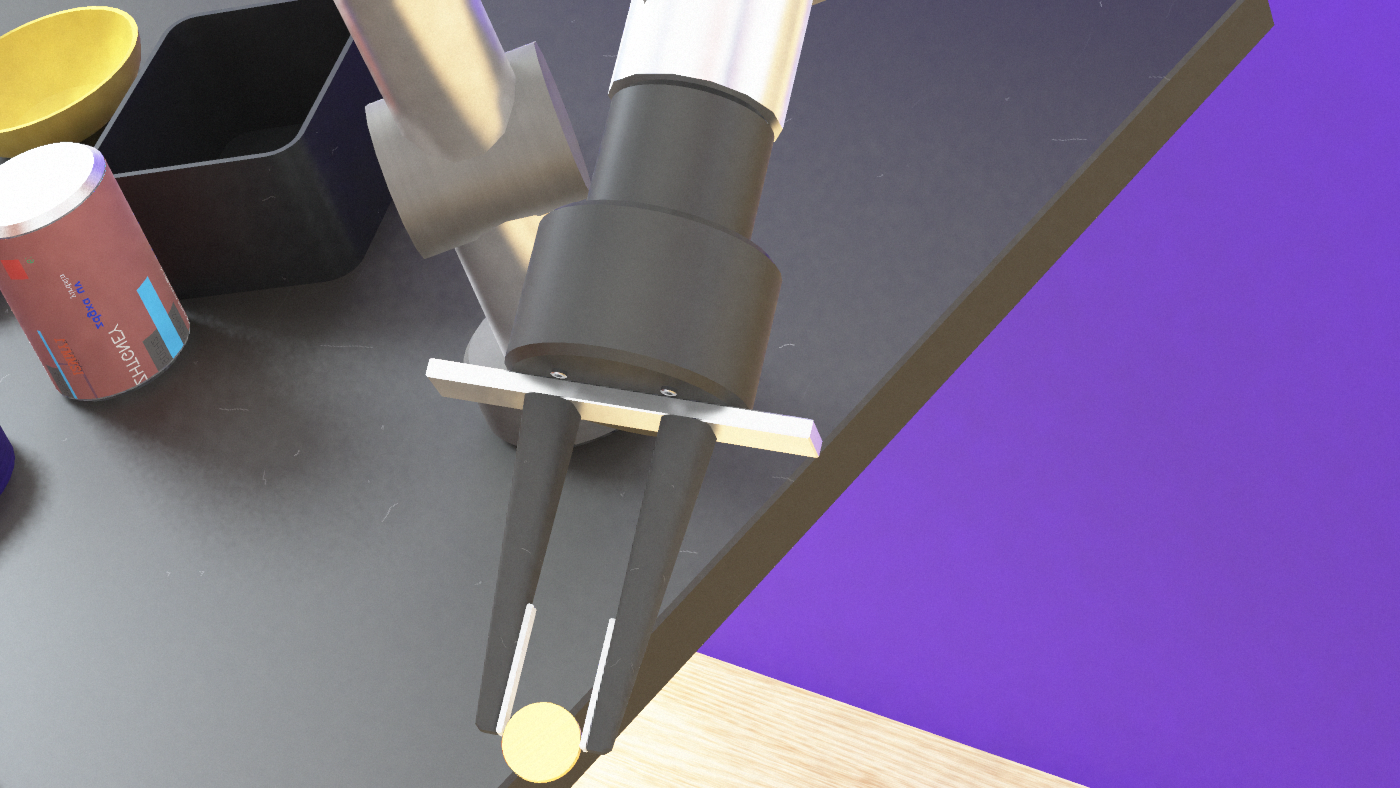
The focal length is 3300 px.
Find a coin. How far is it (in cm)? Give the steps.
Pixel: (541, 742)
Endpoints: (502, 742), (579, 742)
Size in pixels = 579 - 502 = 77 px
Actual size: about 2.3 cm
Depth = focal length * actual size / size in pixels = 3300 * 2.3 / 77 = 98.6 cm
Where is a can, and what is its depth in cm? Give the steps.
Pixel: (84, 275)
Endpoints: (16, 156), (138, 388)
Size in pixels = sqrt((138 - 16)^2 + (388 - 156)^2) = 262 px
Actual size: about 12.7 cm
Depth = focal length * actual size / size in pixels = 3300 * 12.7 / 262 = 160.0 cm
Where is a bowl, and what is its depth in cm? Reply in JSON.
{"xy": [64, 76], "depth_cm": 189.3}
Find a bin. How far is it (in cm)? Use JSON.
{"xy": [244, 110], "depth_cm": 177.6}
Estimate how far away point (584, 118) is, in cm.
168.9
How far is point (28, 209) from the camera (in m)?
1.57
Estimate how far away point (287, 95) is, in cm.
176.2
